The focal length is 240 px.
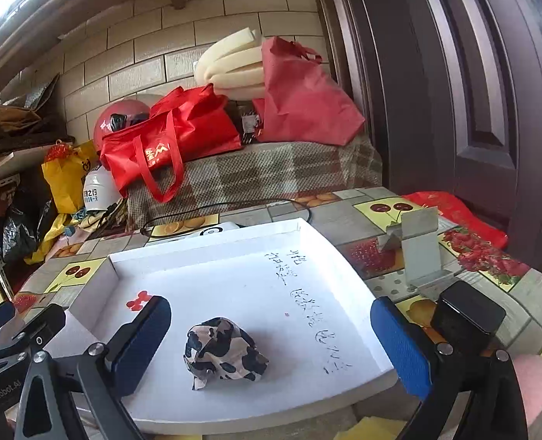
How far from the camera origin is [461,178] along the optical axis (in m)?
0.508

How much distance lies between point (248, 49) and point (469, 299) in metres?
0.722

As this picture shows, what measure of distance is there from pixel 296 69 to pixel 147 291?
0.605 meters

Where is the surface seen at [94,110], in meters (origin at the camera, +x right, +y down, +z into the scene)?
(-0.766, -0.485, 0.749)

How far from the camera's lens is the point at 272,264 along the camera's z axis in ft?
0.989

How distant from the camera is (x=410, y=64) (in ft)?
1.686

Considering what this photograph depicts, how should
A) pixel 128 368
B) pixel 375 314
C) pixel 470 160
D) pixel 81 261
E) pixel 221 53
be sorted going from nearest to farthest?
pixel 128 368, pixel 375 314, pixel 81 261, pixel 470 160, pixel 221 53

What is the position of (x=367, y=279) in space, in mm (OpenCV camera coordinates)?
(111, 68, 253)

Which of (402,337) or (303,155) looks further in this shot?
(303,155)

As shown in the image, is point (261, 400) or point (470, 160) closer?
point (261, 400)

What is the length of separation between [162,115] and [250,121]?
0.950 feet

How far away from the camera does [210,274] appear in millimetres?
295

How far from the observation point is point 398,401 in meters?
0.114

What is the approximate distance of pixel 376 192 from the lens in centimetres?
49.6

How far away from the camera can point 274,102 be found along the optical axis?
1.819 feet

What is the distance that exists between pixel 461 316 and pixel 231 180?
57.1 centimetres

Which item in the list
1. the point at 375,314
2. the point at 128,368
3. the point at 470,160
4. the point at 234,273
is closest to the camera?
the point at 128,368

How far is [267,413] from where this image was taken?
9.6 cm

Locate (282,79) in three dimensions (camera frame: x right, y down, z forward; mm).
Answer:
(30, -362, 540)

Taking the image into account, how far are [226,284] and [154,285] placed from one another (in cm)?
10.4

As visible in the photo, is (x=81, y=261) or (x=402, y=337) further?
(x=81, y=261)

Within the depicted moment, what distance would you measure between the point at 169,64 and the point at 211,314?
96.4 cm

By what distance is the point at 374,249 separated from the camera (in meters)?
0.306
